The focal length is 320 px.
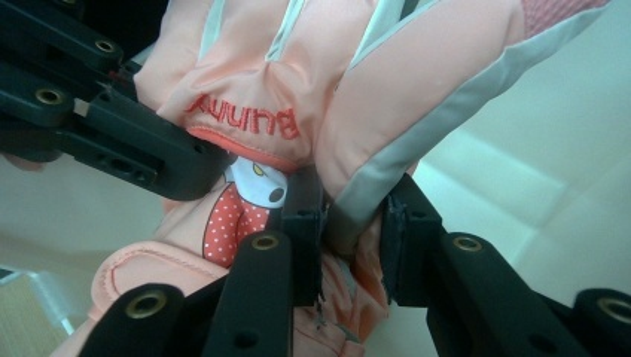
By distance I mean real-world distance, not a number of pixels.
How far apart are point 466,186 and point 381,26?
21.1 centimetres

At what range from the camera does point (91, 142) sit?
0.082 m

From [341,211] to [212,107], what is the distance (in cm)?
4.7

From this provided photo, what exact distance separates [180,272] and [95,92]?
0.065 metres

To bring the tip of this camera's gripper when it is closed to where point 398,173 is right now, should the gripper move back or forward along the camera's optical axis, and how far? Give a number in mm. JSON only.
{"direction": "back", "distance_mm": 32}

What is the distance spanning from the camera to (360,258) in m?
0.094

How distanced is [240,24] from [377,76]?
45 mm

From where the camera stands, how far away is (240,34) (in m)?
0.088

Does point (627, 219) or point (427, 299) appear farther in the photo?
point (627, 219)

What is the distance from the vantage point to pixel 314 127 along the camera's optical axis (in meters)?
0.083

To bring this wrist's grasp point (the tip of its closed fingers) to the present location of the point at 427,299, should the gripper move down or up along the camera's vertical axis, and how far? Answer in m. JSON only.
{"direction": "down", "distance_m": 0.023}

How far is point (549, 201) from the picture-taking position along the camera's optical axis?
24.2 centimetres

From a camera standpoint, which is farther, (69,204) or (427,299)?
(69,204)

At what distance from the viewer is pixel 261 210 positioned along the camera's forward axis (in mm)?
89

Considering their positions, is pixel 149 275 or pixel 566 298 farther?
pixel 566 298

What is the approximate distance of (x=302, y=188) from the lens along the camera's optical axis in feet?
0.277

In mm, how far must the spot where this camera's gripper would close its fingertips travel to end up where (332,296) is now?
35

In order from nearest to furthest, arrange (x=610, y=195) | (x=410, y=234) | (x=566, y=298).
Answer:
(x=410, y=234)
(x=566, y=298)
(x=610, y=195)

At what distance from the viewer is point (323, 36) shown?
76 mm

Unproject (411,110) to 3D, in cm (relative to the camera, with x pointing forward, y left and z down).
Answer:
(6.8, -2.0, -1.4)

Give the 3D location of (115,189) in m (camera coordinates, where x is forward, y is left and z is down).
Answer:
(0.187, 0.116, 0.007)

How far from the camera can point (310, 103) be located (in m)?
0.079

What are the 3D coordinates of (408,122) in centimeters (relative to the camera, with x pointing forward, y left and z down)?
(6.9, -2.0, -1.2)

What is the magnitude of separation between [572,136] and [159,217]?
296mm

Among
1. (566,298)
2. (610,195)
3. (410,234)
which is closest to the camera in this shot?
(410,234)

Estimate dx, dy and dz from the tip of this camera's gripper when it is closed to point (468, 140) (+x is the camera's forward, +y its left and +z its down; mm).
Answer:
(160, -121, -38)
